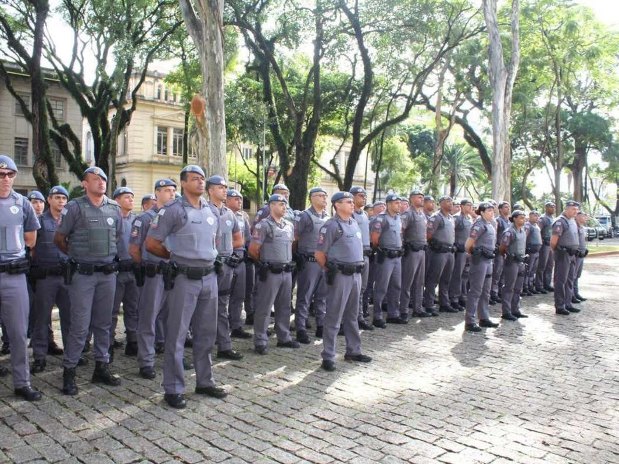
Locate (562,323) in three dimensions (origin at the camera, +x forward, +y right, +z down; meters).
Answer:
(9.15, 4.18, 1.51)

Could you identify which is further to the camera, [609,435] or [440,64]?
[440,64]

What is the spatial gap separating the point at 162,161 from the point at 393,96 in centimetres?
2502

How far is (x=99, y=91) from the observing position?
60.9 ft

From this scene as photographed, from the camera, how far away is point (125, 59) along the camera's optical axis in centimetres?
1595

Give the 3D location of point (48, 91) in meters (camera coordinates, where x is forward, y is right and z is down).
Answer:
(31.88, -15.28, -8.24)

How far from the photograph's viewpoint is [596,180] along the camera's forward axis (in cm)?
5194

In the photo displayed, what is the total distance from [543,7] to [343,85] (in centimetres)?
809

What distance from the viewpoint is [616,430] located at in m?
4.52

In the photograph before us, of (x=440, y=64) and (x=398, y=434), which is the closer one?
(x=398, y=434)

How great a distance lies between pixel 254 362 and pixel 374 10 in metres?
13.4

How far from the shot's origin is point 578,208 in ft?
35.1

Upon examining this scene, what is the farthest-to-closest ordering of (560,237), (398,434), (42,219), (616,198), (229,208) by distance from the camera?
(616,198) > (560,237) > (229,208) > (42,219) > (398,434)

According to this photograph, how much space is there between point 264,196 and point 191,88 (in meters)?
8.36

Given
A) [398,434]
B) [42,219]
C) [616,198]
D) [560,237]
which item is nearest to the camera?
[398,434]

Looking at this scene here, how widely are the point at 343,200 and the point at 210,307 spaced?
2.20 m

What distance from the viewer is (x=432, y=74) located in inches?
910

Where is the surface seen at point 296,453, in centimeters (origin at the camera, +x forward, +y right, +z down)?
(390, -9, 157)

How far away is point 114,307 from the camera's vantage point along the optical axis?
6.71 metres

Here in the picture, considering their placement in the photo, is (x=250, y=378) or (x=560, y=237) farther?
(x=560, y=237)

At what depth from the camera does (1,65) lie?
741 inches

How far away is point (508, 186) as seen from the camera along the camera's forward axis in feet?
57.5

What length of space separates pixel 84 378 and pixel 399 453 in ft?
11.3
